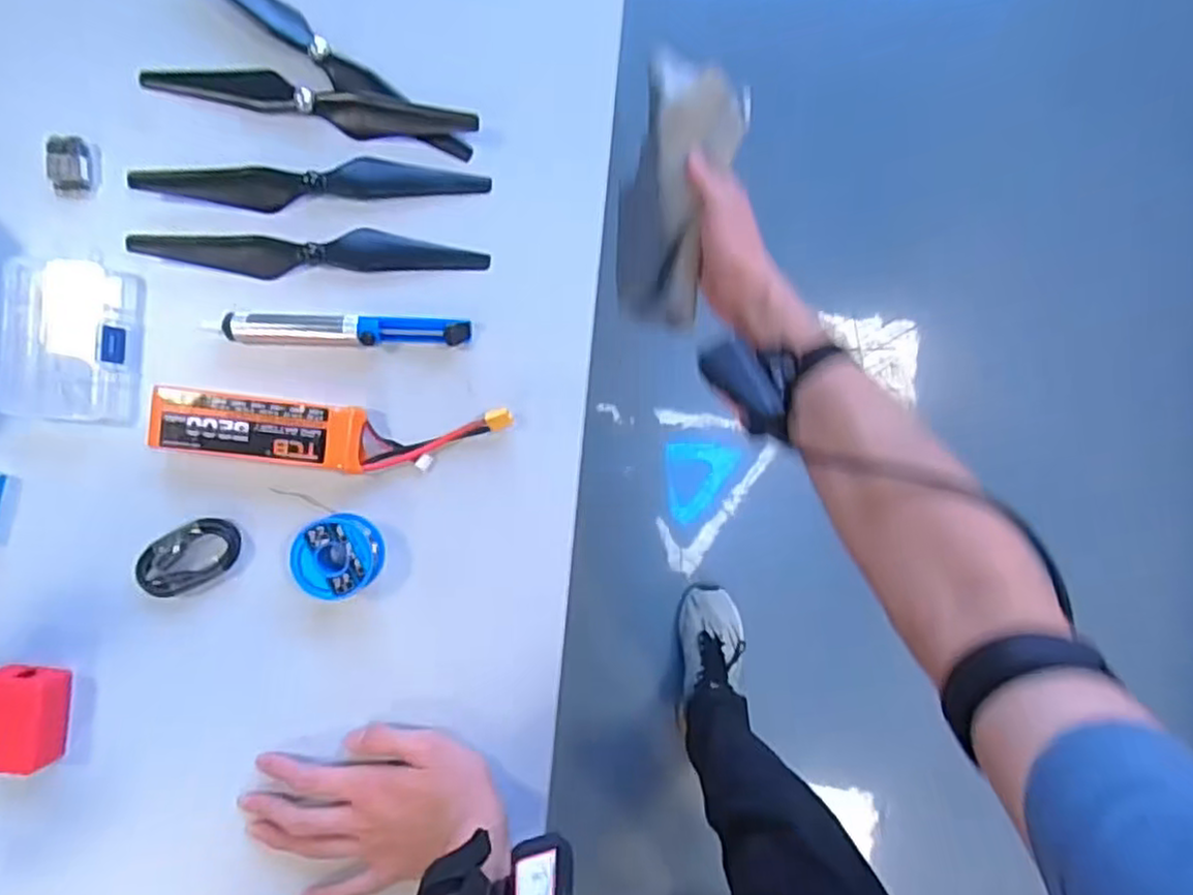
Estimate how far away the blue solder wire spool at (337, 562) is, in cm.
48.6
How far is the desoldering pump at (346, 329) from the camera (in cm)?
48.7
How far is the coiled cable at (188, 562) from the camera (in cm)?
49.4
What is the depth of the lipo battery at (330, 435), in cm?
48.4
